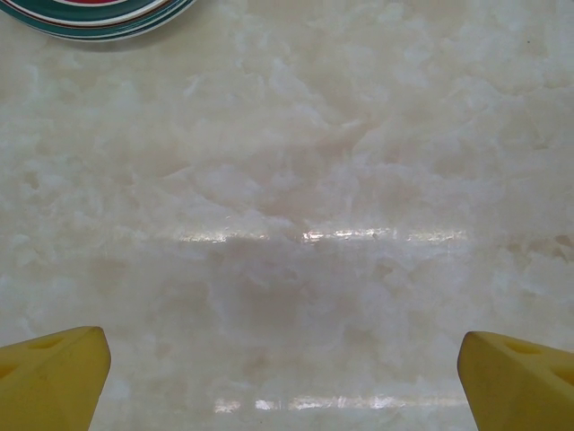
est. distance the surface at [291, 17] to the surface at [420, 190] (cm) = 16
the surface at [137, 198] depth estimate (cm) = 26
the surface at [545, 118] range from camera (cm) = 25
